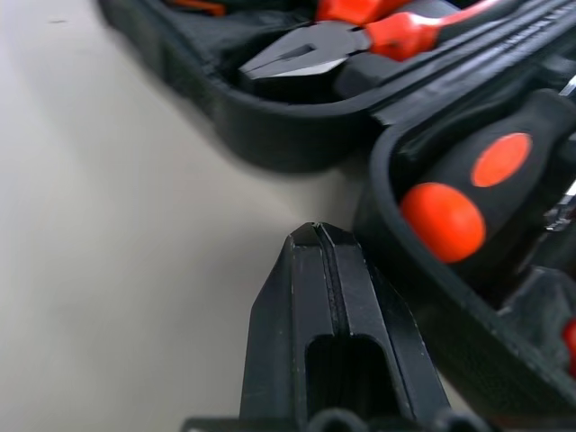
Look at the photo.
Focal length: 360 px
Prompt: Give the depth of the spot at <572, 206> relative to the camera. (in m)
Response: About 0.099 m from the camera.

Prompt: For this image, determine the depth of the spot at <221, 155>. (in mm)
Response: About 113 mm.

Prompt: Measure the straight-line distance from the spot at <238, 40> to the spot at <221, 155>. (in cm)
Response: roughly 3.8 cm

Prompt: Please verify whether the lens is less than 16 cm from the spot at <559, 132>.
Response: Yes.

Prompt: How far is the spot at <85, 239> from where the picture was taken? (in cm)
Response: The spot at <85, 239> sits about 9.1 cm away.

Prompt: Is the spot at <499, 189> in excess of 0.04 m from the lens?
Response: Yes.

